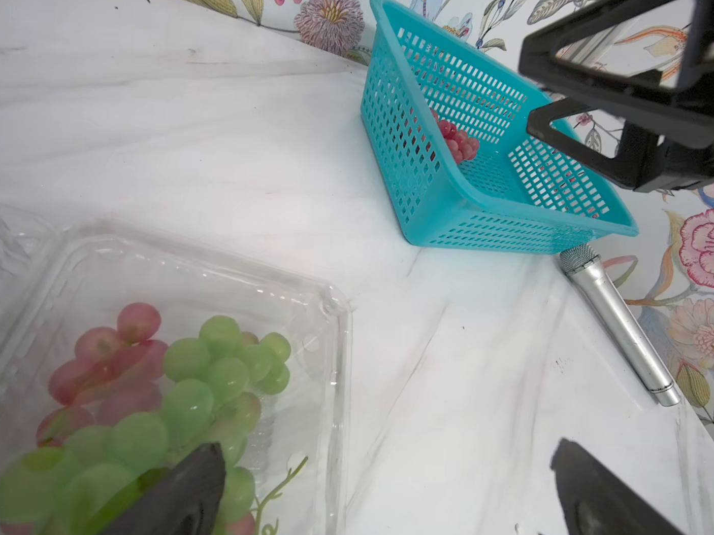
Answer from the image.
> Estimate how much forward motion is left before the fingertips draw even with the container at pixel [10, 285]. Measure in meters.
Around 0.09 meters forward.
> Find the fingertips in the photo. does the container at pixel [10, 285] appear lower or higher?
The container at pixel [10, 285] is higher in the photo.
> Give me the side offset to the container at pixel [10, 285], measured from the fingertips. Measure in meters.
Roughly 0.19 meters to the left for the container at pixel [10, 285].
